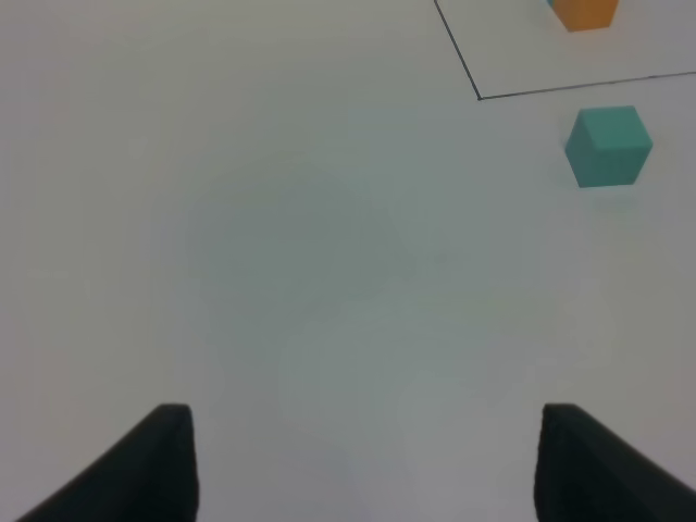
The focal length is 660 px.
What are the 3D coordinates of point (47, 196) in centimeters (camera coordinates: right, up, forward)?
(-21.4, 4.8, 46.4)

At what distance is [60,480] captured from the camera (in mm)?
339

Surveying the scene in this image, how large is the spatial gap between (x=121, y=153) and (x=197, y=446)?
24.4 centimetres

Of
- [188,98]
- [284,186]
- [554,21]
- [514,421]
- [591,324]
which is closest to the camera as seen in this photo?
[514,421]

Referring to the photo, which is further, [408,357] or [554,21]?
[554,21]

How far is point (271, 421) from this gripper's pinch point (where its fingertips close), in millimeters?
251

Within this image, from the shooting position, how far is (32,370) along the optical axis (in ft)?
1.24

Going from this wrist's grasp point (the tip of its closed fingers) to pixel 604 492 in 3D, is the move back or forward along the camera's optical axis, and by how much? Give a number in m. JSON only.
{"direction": "back", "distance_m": 0.028}

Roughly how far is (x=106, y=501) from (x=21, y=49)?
0.58 meters

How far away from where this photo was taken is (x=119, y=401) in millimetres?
369

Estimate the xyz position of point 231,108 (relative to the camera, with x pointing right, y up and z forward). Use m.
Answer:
(-0.098, 0.125, 0.527)

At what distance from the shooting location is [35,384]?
1.225 ft

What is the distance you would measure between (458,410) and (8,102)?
0.42 meters

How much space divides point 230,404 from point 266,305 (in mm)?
69

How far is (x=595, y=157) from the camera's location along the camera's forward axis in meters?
0.46

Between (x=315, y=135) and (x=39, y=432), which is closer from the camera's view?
(x=39, y=432)

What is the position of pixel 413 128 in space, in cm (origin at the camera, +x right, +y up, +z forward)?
(4.7, 10.7, 51.6)

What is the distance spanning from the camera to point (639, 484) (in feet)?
0.30

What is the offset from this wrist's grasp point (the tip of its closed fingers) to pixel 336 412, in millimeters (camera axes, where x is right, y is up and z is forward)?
(-13, -52, 244)

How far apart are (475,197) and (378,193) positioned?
6.9 centimetres

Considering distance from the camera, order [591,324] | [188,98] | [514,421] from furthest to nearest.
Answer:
[188,98]
[591,324]
[514,421]

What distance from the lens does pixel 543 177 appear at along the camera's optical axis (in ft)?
1.60

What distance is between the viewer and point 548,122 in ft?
1.72

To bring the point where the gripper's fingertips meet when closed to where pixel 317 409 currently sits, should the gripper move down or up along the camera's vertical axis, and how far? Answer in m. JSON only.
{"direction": "down", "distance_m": 0.050}

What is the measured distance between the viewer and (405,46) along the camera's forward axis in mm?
580

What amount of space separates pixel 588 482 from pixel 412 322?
0.31 meters
